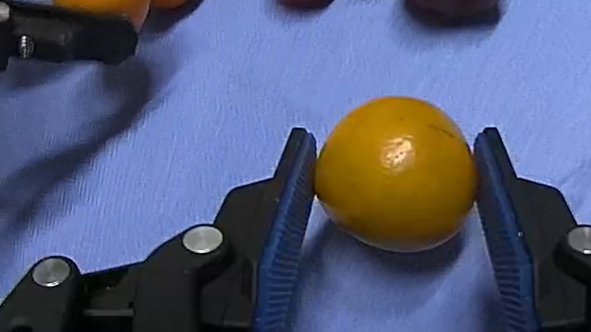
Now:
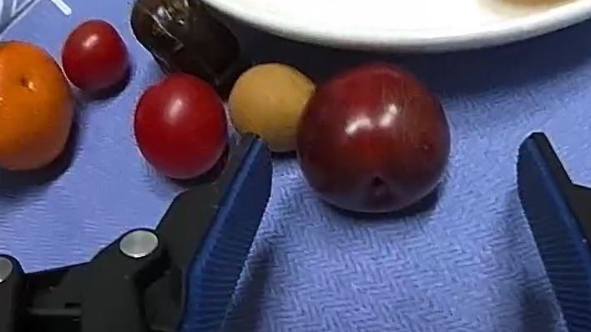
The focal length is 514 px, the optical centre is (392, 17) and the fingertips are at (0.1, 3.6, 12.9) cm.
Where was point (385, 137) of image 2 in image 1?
out of view
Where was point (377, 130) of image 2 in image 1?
out of view
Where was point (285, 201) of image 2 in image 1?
[386, 19]
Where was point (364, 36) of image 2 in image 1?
out of view
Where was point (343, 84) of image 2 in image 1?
out of view
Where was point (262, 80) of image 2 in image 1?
out of view
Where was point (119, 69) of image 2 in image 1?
out of view
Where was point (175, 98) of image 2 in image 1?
out of view
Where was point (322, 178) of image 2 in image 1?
out of view
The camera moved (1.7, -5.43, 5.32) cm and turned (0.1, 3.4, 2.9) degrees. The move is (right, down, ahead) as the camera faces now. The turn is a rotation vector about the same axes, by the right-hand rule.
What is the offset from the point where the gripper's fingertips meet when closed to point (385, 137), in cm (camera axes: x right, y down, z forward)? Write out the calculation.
Same point in image 1: out of view, so can't triangulate
Depth by eye ~ 12.0 cm
Right of the camera = (x - centre x) * depth / focal length = (385 - 392) * 12.0 / 514 = -0.2 cm
Down from the camera = (y - centre y) * depth / focal length = (137 - 17) * 12.0 / 514 = 2.8 cm
From the fingertips = (right, down, depth) - fingertips = (-0.2, 2.8, 12.0) - (0.1, 3.6, 12.9) = (-0.3, -0.8, -0.9) cm
Is that point where the fingertips would close? yes
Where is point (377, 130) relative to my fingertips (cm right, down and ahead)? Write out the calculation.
Same point in image 1: out of view, so can't triangulate
Depth by eye ~ 12.1 cm
Right of the camera = (x - centre x) * depth / focal length = (377 - 392) * 12.1 / 514 = -0.4 cm
Down from the camera = (y - centre y) * depth / focal length = (130 - 17) * 12.1 / 514 = 2.7 cm
From the fingertips = (right, down, depth) - fingertips = (-0.4, 2.7, 12.1) - (0.1, 3.6, 12.9) = (-0.5, -0.9, -0.8) cm
Is that point where the fingertips would close? maybe
